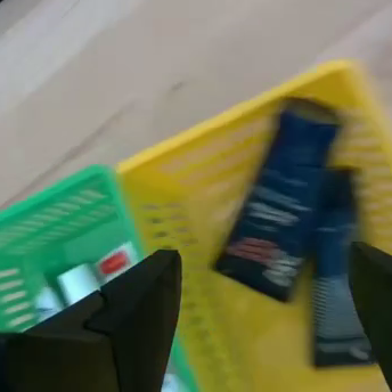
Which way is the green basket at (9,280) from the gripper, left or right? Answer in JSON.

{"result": "left"}

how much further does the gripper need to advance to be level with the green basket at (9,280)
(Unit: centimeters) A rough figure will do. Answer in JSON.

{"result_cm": 9}

